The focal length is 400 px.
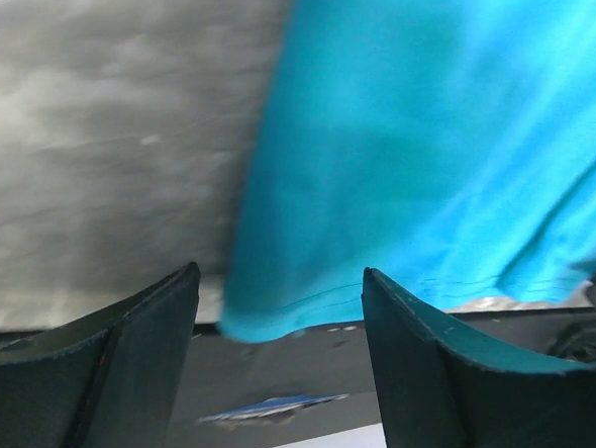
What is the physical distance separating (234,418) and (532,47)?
22.5 cm

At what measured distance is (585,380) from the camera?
0.040 meters

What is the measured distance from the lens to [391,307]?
105mm

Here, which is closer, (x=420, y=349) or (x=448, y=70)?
(x=420, y=349)

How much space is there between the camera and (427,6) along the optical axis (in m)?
0.115

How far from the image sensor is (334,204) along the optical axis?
15.2cm

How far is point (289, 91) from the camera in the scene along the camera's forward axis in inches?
4.69

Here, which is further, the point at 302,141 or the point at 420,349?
the point at 302,141

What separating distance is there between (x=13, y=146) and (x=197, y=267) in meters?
0.071

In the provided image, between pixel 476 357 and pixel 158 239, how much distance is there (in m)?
0.106

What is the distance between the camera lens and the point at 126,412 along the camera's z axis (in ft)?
0.292

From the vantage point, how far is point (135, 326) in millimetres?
93

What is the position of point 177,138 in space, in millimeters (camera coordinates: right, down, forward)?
(-35, -25, 116)

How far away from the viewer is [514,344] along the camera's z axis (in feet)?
1.051

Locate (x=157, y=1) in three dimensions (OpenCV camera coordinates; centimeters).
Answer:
(-3.4, -5.3, 9.3)

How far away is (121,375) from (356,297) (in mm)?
128

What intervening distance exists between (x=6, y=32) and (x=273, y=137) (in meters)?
0.071

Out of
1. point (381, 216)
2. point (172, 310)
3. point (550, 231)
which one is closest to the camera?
point (172, 310)

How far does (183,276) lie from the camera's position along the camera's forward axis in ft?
0.433

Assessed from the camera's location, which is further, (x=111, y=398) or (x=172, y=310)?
(x=172, y=310)

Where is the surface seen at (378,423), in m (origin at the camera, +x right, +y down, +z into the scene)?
(0.064, 0.160, 0.314)

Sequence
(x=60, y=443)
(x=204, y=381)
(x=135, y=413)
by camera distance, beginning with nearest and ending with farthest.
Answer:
(x=60, y=443) < (x=135, y=413) < (x=204, y=381)

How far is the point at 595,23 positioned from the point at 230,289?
171 mm
